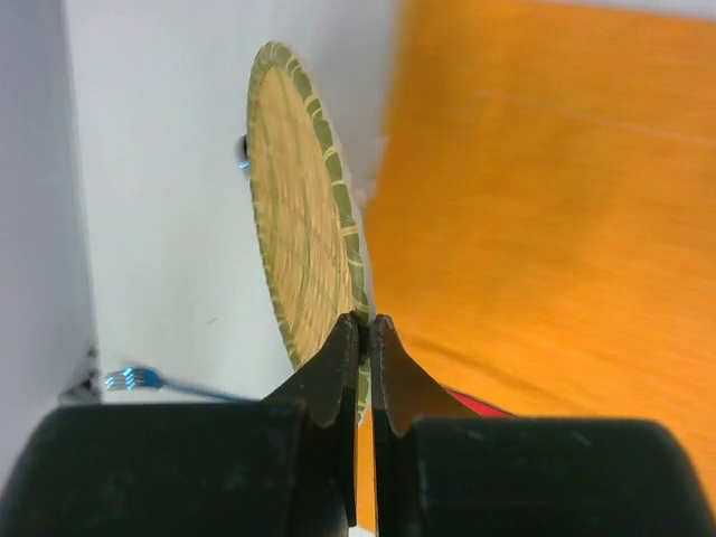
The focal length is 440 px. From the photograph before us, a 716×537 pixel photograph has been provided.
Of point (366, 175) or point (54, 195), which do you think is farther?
point (54, 195)

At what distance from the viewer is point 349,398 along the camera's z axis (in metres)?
0.080

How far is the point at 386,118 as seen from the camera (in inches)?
10.60

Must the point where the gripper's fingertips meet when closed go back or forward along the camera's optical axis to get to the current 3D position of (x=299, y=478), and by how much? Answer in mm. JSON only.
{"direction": "back", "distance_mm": 111}

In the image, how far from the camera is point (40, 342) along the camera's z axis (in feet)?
1.628

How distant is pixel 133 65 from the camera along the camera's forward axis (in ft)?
1.115

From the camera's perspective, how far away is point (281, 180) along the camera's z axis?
0.226 m

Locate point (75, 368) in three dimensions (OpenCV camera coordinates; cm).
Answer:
(-36.3, 12.5, 54.4)

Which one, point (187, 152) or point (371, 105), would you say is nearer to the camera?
point (371, 105)

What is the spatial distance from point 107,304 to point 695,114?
501mm

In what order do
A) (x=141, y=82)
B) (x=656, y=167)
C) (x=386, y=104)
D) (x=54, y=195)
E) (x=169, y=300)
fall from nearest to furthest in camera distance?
(x=656, y=167)
(x=386, y=104)
(x=141, y=82)
(x=169, y=300)
(x=54, y=195)

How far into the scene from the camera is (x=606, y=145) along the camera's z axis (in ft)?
0.736

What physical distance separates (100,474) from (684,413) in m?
0.303

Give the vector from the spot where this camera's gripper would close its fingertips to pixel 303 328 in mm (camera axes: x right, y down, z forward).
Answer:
(-33, 12, 85)

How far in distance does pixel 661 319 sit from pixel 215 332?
337 mm

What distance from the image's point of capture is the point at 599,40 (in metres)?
0.213

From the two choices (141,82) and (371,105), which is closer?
(371,105)

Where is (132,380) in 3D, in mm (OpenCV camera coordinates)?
(-249, 120, 468)

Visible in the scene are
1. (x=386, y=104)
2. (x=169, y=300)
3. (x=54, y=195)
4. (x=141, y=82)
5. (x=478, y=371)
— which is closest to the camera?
(x=386, y=104)

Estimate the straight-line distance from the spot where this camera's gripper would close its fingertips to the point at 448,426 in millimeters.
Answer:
116

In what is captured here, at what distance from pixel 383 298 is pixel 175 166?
0.202 m

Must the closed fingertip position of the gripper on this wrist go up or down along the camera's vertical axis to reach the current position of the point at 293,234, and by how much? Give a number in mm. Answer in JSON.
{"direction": "up", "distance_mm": 37}

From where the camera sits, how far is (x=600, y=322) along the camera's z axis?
25.2 cm

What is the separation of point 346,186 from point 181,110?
0.258 m

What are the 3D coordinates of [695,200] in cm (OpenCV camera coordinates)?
(16.6, -3.4, 21.6)

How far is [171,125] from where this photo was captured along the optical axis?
34.2 centimetres

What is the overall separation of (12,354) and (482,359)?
49.8cm
